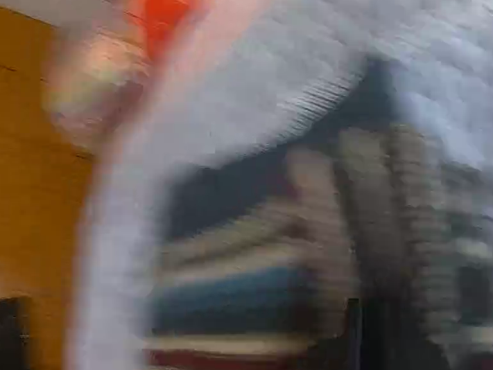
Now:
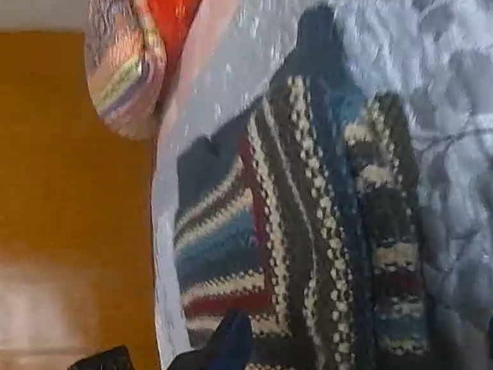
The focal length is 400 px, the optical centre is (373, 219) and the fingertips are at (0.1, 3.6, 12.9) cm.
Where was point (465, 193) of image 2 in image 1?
out of view
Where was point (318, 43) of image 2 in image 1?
[376, 98]
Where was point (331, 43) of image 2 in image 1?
[380, 101]
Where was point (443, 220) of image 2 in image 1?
out of view
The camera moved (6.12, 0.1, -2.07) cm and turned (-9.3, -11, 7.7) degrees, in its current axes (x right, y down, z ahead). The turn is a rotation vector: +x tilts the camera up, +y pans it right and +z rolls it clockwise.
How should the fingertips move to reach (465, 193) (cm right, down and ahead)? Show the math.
Same point in image 1: out of view, so can't triangulate
Depth by eye ≈ 14.8 cm
Right of the camera = (x - centre x) · depth / focal length = (465 - 373) · 14.8 / 400 = 3.4 cm
Down from the camera = (y - centre y) · depth / focal length = (193 - 219) · 14.8 / 400 = -1.0 cm
Offset = (right, down, depth) - fingertips = (3.4, -1.0, 14.8) - (0.1, 3.6, 12.9) = (3.3, -4.6, 1.9) cm
Between the fingers? no
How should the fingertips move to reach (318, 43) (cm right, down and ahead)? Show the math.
Same point in image 1: (376, 98)
Lens distortion: noticeable, but triangulation still works here
Corrected for the turn = (376, 98) rotated by (9.3, 11, -7.7) degrees = (434, 15)
Shift in x = 434 - 318 = 116 px
Pixels from centre = 434 - 373 = 61 px
Depth = (focal length · move right - pixels from centre · move ahead) / shift = (400 · 6.12 - 61 · (-2.07)) / 116 = (2448 - (-126.27)) / 116 = 2574.27 / 116 = 22.2 cm
Right of the camera ≈ -3.3 cm
Down from the camera ≈ -10.5 cm
Offset = (right, down, depth) - fingertips = (-3.3, -10.5, 22.2) - (0.1, 3.6, 12.9) = (-3.4, -14.1, 9.3) cm
Between the fingers? no
